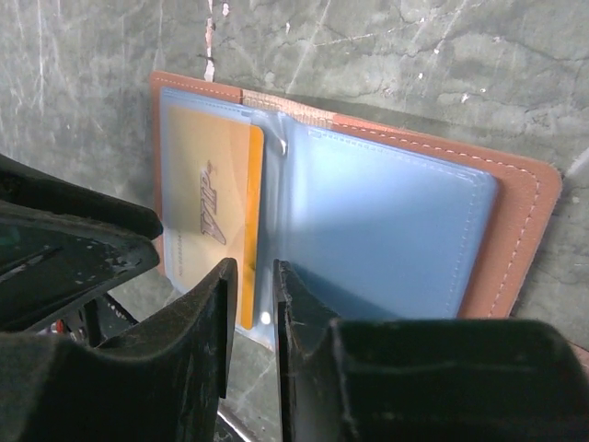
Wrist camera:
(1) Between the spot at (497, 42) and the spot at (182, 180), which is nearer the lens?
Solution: The spot at (497, 42).
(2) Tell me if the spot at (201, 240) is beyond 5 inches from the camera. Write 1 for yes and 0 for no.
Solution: 1
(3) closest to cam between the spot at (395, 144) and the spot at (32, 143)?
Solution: The spot at (395, 144).
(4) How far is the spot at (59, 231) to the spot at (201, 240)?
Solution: ~2 inches.
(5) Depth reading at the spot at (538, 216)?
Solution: ~4 inches.
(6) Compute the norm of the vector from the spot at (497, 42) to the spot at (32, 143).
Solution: ~14 inches.
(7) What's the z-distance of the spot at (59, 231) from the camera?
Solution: ~5 inches.
